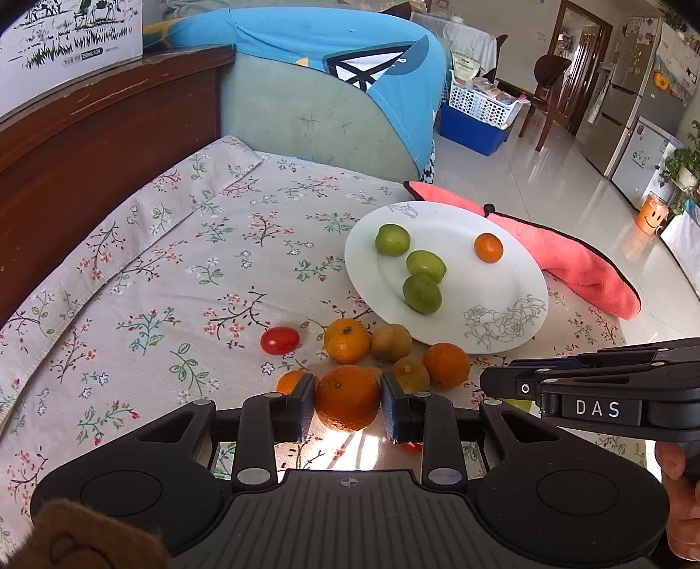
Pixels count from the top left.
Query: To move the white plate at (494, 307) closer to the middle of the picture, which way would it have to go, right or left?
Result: left
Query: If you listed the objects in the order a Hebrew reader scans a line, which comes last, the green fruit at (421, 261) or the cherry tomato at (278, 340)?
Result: the cherry tomato
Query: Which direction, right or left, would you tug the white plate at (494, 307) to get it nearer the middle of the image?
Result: left
